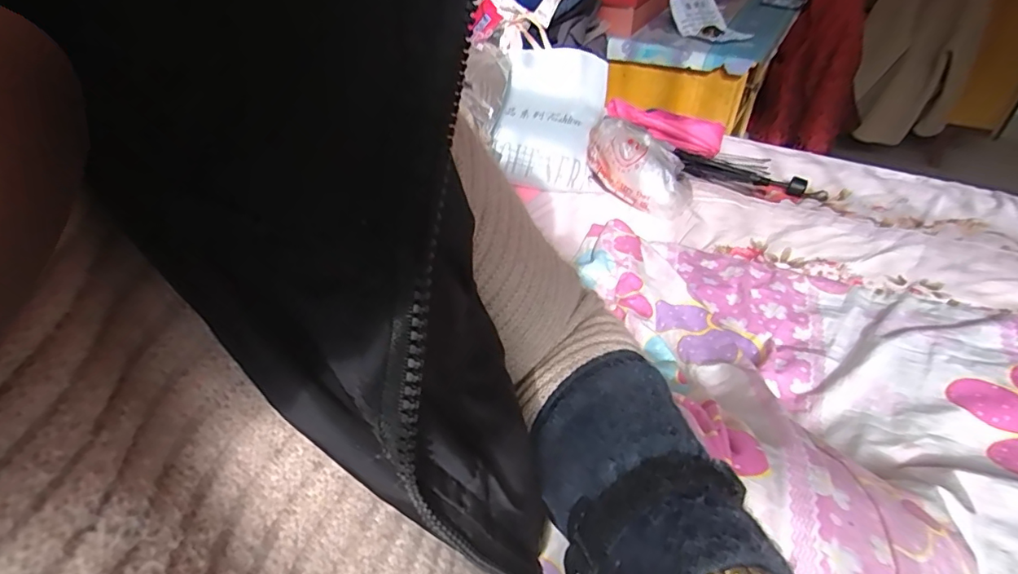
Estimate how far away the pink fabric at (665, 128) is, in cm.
117.1
